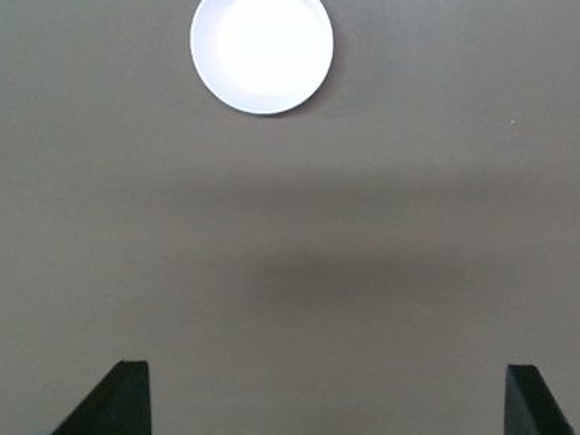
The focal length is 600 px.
Input: Compute the lateral displacement of the white bowl @ x=262, y=31 from the center of the fingertips.
Output: left 8.6 centimeters
Input: How much farther forward along the approach axis is the white bowl @ x=262, y=31 than the fingertips?
Output: 38.6 centimeters
Input: In the wrist-mounted camera's picture, how far above or below the tool's aim does the white bowl @ x=262, y=31 appear?
Output: up 13.3 centimeters
